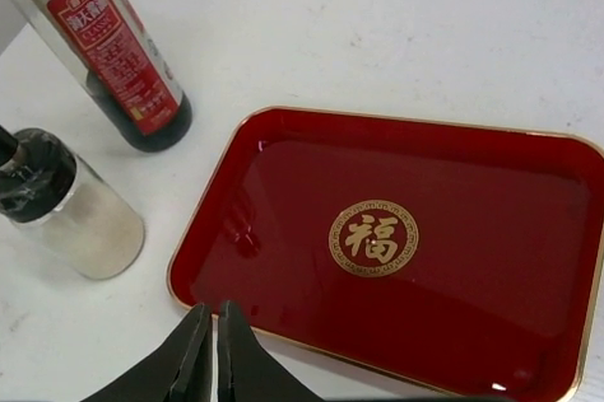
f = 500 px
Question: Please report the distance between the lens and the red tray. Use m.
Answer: 0.290

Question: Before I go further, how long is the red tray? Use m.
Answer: 0.241

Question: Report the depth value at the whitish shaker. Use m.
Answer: 0.309

